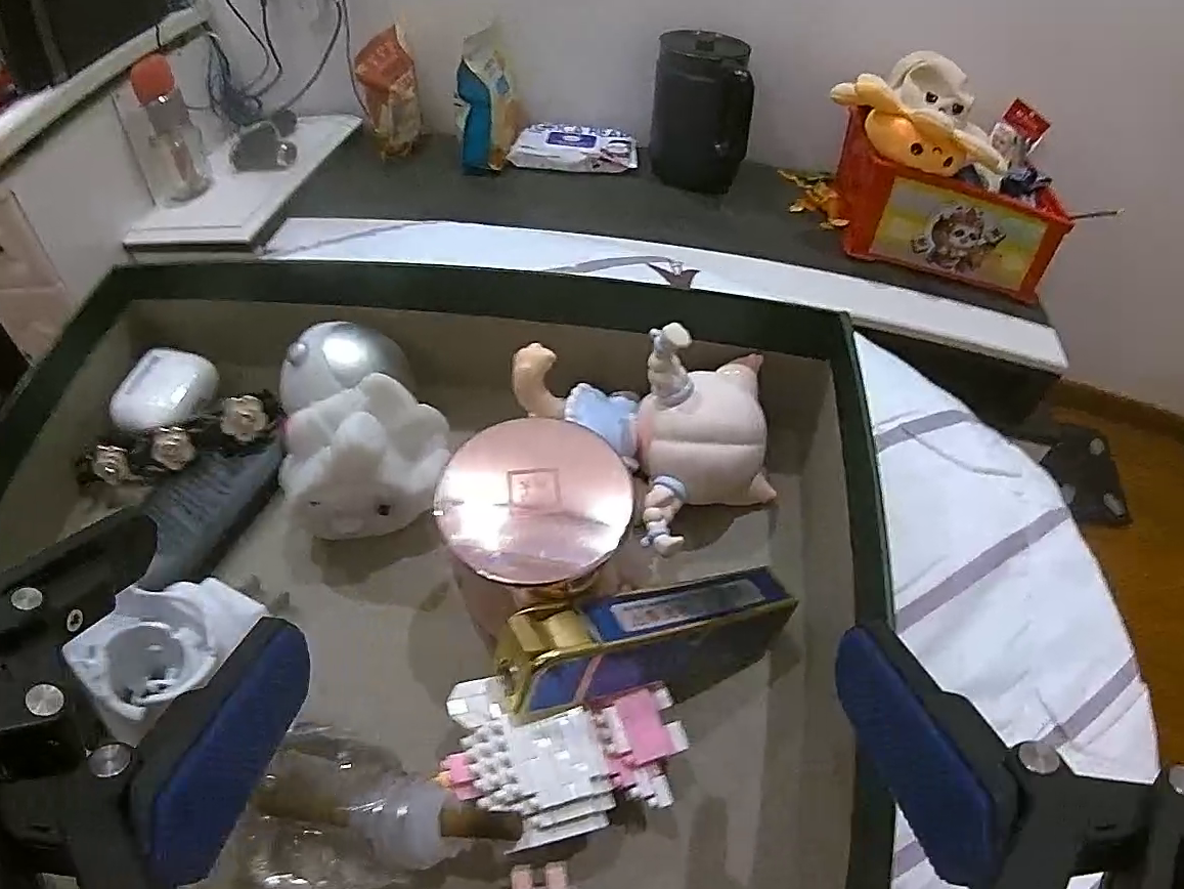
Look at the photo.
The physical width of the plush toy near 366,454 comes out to 5.0 cm.
